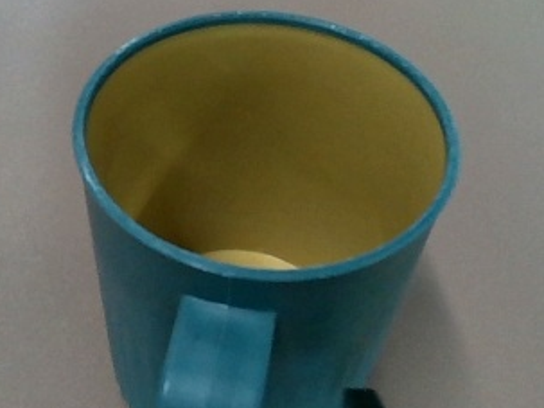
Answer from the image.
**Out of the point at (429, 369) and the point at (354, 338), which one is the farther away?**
the point at (429, 369)

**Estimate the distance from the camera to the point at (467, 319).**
23 centimetres

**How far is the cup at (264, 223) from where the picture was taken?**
22 centimetres

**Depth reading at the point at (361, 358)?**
16 centimetres

